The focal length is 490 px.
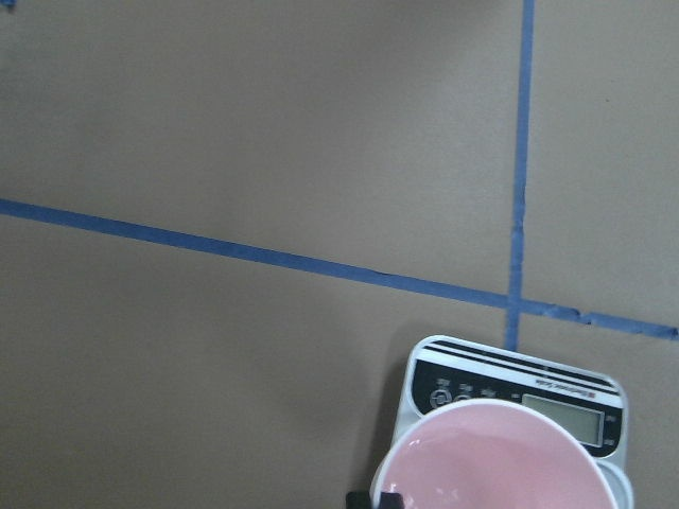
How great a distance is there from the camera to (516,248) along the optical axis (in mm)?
308

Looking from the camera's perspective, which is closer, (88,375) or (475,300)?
(88,375)

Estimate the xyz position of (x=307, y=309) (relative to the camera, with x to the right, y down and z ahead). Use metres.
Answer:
(-0.019, 0.029, 0.281)

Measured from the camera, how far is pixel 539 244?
1.019ft

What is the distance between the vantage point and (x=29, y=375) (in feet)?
0.841

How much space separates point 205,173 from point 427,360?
0.168 m

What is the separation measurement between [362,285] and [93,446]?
16.5cm

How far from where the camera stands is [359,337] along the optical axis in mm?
279

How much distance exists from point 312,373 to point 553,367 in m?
0.139

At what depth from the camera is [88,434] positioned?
253mm

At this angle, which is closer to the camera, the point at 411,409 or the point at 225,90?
the point at 411,409

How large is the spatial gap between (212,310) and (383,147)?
0.145 metres

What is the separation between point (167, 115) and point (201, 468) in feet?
0.671

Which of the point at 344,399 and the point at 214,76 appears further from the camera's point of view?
the point at 214,76

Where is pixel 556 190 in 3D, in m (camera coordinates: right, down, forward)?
(0.141, -0.044, 0.322)

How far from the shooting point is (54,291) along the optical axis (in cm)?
26.8

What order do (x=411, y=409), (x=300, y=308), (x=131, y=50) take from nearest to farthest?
1. (x=411, y=409)
2. (x=300, y=308)
3. (x=131, y=50)

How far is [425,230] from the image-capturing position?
303 millimetres

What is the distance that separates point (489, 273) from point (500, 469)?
0.119 meters

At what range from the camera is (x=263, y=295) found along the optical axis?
0.920 feet

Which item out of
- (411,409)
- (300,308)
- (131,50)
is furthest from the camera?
(131,50)

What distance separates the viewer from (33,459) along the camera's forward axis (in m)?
0.247

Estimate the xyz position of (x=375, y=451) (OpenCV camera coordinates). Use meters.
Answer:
(0.019, 0.104, 0.265)
